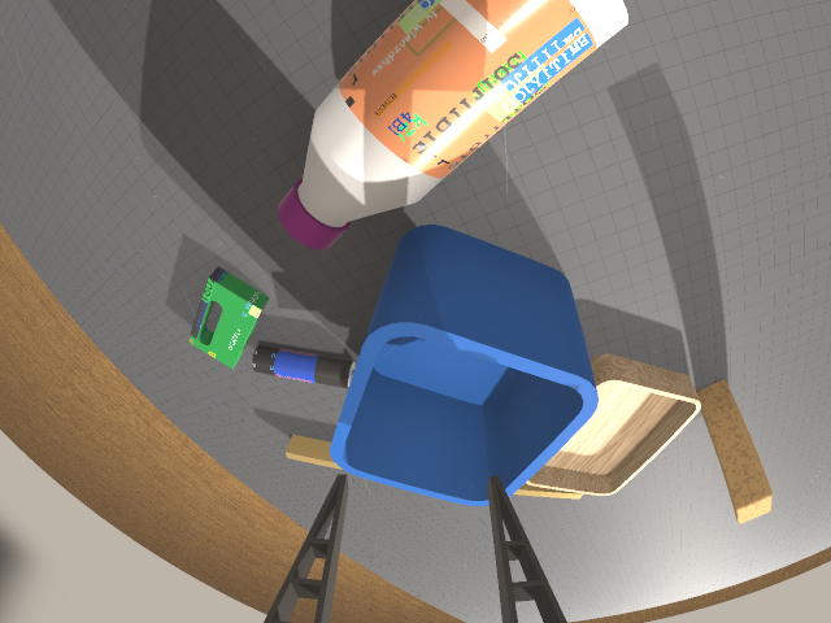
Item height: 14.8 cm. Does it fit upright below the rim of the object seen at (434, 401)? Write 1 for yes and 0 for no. 0
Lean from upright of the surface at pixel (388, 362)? 90°
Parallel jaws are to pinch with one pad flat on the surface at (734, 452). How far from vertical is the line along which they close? 90°
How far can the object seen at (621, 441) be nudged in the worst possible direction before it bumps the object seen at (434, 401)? 3.3 cm
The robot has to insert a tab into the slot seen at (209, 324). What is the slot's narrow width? 1.0 cm
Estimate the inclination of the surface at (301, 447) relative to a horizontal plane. 90°
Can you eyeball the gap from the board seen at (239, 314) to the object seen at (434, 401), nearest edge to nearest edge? 6.3 cm
